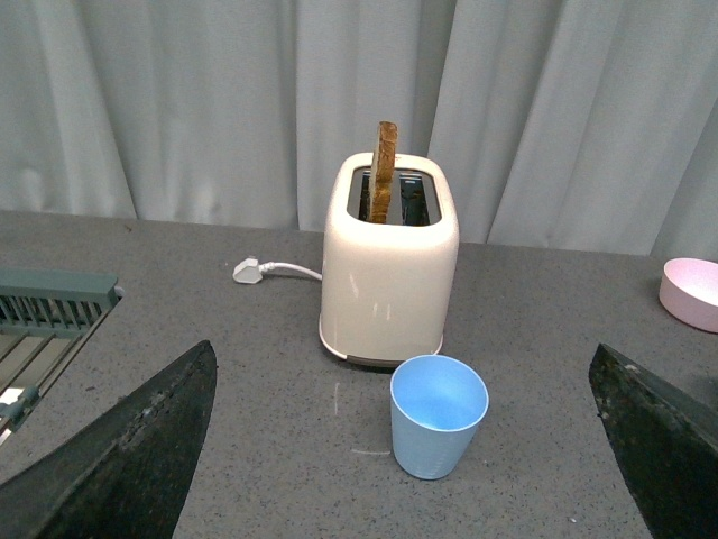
what depth is the spot at (390, 108) at
Report lengths in metres. Round it.
=> 0.62 metres from the camera.
I'd like the distance from the camera to the spot at (535, 302). Report lengths in metres. Round it.
=> I'd estimate 0.60 metres.
How far away from the viewer does the grey rack near (51, 309) sit, in metres? Round it.
=> The camera is 0.59 metres from the grey rack near (51, 309).
From the camera's viewpoint, is the spot at (688, 142) closer in than the spot at (89, 431)?
=> No.
What is the Euclidean distance between the grey rack near (51, 309) and the spot at (358, 373), in metres? Round it.
=> ~0.43 metres
Estimate the distance from the camera to the spot at (85, 482). Report lengths in metres. Round it.
=> Depth: 0.06 metres.
